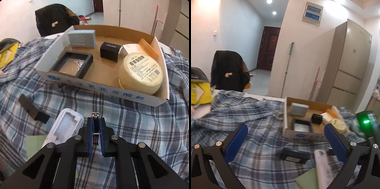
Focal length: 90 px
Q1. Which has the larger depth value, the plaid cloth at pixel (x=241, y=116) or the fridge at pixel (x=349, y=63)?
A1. The fridge.

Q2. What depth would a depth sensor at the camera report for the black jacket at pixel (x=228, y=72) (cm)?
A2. 111.5 cm.

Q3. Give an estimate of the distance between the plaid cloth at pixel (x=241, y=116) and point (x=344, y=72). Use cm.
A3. 128.8 cm.

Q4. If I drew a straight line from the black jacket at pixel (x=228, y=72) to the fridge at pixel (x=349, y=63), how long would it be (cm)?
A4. 170.9 cm.

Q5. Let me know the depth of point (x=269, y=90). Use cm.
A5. 174.6 cm.

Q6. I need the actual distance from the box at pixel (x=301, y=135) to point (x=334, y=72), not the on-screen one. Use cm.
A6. 119.9 cm.

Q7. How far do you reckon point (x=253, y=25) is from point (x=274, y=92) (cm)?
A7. 273.0 cm.

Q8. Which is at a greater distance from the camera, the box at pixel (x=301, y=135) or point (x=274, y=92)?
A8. Point (x=274, y=92).

